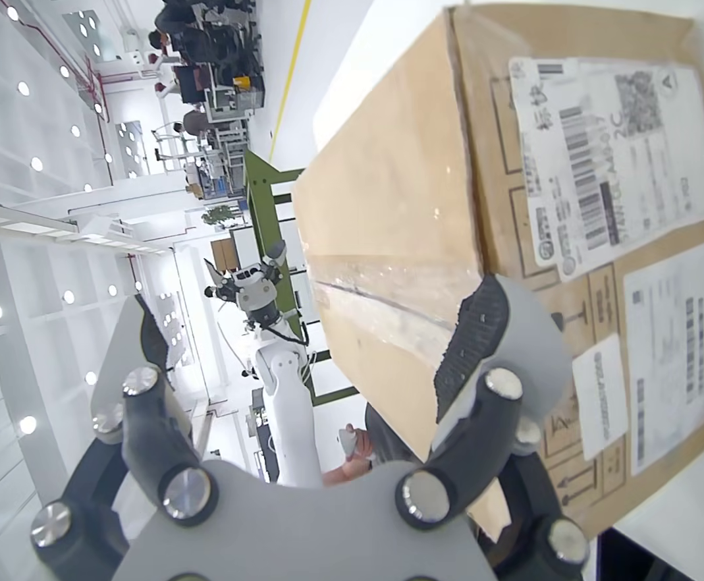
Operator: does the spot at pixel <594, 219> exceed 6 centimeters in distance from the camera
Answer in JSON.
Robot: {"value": true}
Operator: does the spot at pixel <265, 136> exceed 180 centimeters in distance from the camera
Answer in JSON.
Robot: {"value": true}
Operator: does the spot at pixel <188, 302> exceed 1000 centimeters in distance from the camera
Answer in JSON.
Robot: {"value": false}
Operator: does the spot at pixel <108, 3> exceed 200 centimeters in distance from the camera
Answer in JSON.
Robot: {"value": true}
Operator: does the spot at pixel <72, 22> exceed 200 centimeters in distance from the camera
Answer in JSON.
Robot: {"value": true}
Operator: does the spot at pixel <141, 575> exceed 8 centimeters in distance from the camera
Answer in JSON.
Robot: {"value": false}
